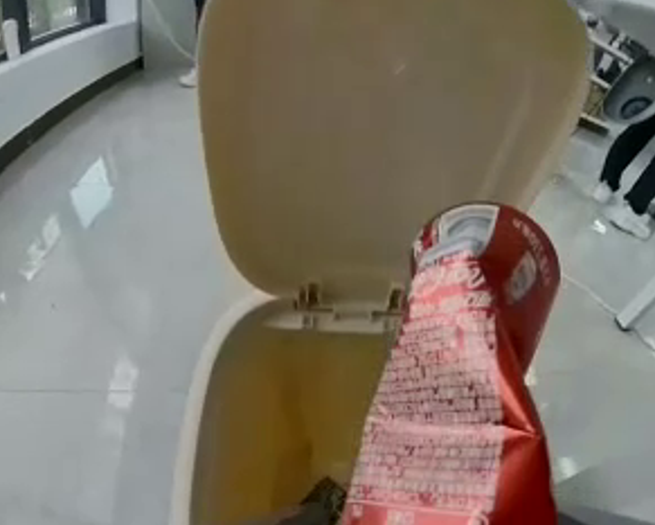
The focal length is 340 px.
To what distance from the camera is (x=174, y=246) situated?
3.125 feet

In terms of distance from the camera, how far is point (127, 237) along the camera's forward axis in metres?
0.98

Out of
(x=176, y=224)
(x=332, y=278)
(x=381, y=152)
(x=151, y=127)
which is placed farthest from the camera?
(x=151, y=127)

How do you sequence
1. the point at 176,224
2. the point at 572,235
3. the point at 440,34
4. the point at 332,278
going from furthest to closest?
1. the point at 572,235
2. the point at 176,224
3. the point at 332,278
4. the point at 440,34

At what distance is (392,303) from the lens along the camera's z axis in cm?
27.0

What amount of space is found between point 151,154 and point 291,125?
1417mm

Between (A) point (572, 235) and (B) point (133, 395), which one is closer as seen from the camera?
(B) point (133, 395)

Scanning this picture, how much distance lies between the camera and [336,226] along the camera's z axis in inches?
9.18

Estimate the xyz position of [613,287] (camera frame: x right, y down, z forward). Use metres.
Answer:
(1.064, 0.043, 1.001)

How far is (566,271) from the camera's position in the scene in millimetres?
1028

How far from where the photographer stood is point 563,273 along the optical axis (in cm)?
101.8

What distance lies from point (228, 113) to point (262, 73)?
0.090 feet

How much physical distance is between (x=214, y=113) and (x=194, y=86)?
2.31m

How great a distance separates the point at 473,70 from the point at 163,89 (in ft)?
7.93

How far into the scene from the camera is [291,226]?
232 mm

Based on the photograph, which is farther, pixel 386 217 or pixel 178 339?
pixel 178 339

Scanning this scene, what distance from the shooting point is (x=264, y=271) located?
254 mm

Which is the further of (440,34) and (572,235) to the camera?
(572,235)

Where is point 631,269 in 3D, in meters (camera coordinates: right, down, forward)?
(1.306, -0.041, 1.128)

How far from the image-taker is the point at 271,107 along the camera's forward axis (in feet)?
0.60

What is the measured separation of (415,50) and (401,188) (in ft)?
0.26

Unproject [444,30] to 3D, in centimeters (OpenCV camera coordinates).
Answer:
(4.9, -11.5, 15.0)

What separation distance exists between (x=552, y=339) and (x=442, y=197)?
81.5 cm
